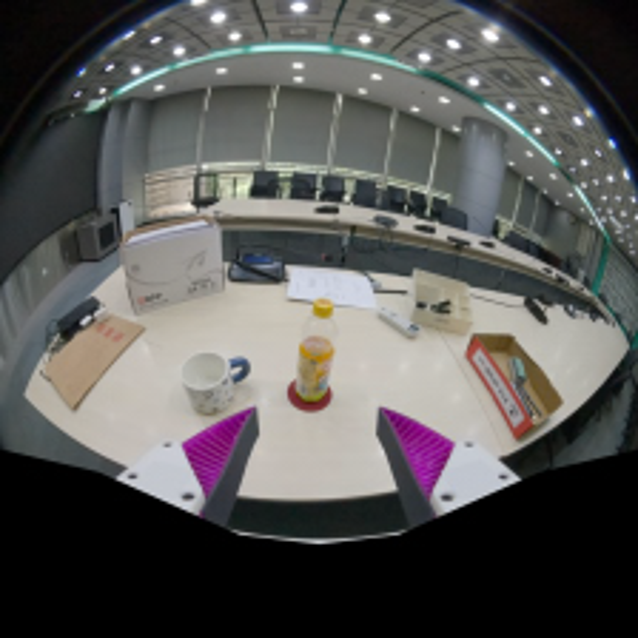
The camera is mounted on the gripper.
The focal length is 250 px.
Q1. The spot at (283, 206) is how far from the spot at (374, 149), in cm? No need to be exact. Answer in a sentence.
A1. The real-world distance between the spot at (374, 149) and the spot at (283, 206) is approximately 401 cm.

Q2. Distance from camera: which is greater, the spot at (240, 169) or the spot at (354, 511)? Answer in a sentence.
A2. Between the spot at (240, 169) and the spot at (354, 511), the more distant from the lens is the spot at (240, 169).

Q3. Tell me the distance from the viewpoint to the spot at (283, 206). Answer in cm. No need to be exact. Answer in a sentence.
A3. The range from the camera to the spot at (283, 206) is 220 cm.

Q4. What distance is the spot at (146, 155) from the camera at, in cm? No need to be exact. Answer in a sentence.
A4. Measured from the camera, the spot at (146, 155) is 324 cm away.

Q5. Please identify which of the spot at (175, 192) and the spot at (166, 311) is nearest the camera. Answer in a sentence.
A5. Comparing how far the spot at (175, 192) and the spot at (166, 311) are from the camera, the nearer is the spot at (166, 311).

